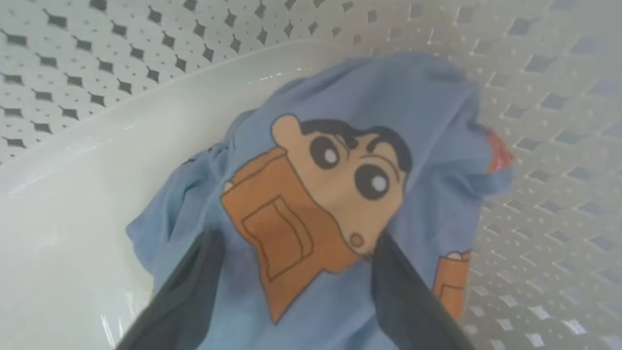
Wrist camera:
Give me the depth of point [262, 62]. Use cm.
15.3 centimeters
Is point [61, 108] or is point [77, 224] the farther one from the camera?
Point [77, 224]
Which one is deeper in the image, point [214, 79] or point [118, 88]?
Point [214, 79]
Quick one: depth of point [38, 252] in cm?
15.8 centimeters
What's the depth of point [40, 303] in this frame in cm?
16.1 centimeters
